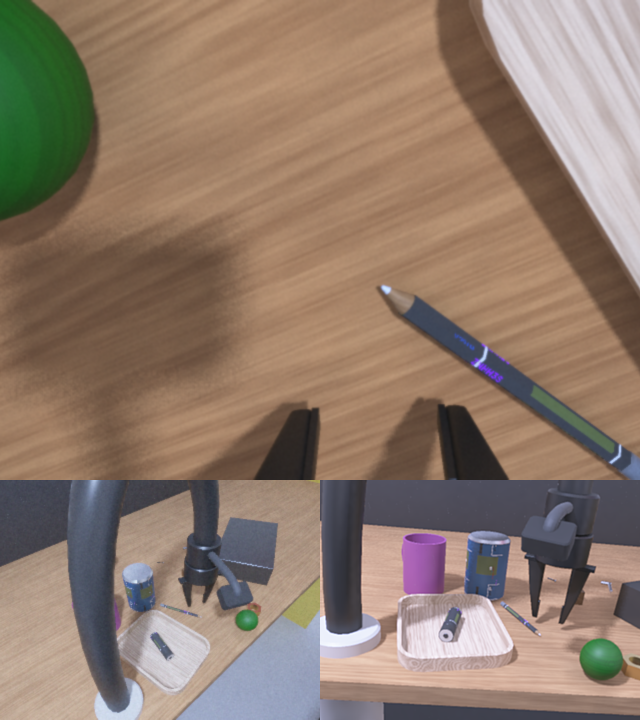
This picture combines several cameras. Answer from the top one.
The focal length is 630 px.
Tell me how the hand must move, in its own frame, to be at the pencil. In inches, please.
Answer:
Right: 1.6 inches, up: 0.2 inches and forward: 0.2 inches.
